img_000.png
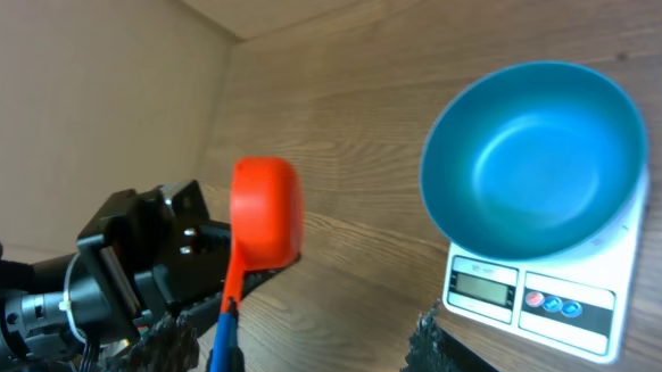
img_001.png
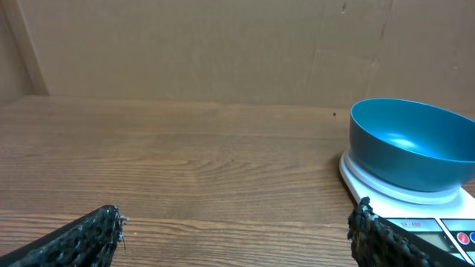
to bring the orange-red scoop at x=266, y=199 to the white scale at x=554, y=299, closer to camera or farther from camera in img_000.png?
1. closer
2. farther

2.

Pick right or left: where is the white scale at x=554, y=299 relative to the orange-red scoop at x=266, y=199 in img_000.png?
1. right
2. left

1.

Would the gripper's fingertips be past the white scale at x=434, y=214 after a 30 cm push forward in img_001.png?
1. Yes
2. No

1.

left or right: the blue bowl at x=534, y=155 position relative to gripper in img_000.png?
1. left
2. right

2.

